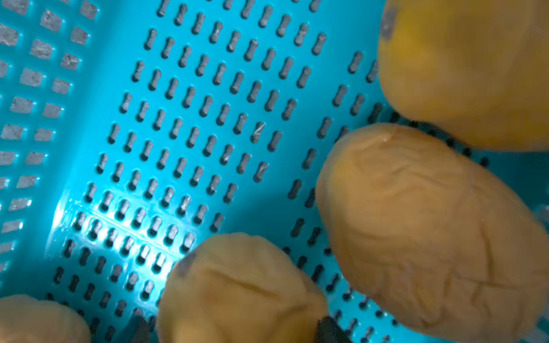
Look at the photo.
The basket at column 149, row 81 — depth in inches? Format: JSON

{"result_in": 5.1}

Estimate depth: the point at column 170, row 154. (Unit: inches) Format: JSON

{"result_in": 5.3}

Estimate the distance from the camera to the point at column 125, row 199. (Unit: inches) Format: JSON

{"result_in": 5.4}

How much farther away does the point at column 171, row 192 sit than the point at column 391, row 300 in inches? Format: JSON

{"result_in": 1.4}

